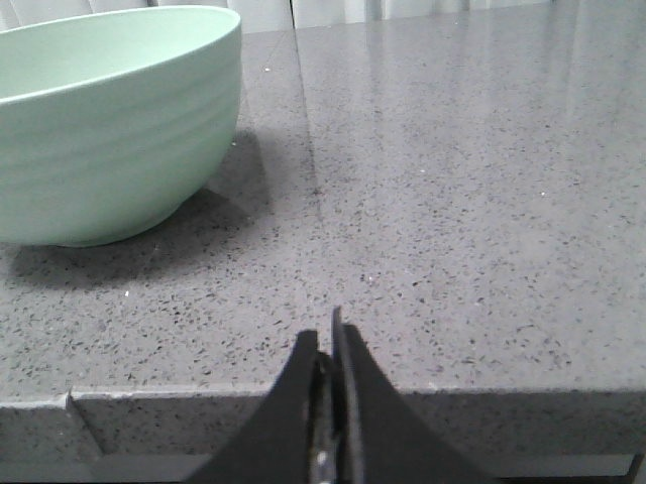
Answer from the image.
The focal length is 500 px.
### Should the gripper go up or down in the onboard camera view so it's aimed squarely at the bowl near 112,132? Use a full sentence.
Pointing the TCP at the bowl near 112,132 means moving it in the image up.

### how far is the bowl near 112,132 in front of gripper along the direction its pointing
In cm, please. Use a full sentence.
In the pointing direction, the distance still to close between the jaws and the bowl near 112,132 is 10.4 centimeters.

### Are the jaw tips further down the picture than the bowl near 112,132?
Yes.

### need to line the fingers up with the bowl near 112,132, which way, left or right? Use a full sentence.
The lateral correction needed for the bowl near 112,132 is to the left.

